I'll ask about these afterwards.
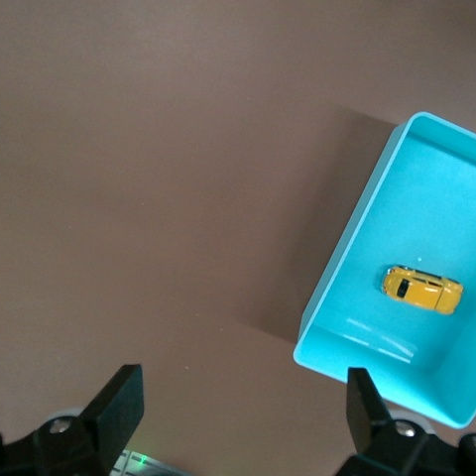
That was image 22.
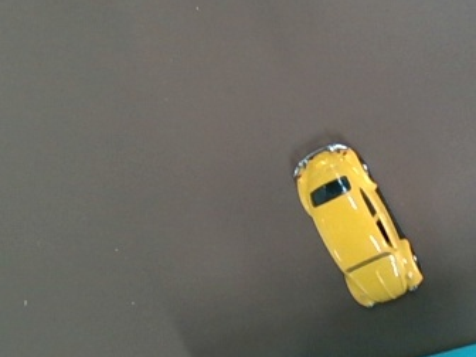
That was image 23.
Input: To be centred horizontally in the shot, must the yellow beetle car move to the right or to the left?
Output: left
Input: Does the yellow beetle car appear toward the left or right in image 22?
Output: right
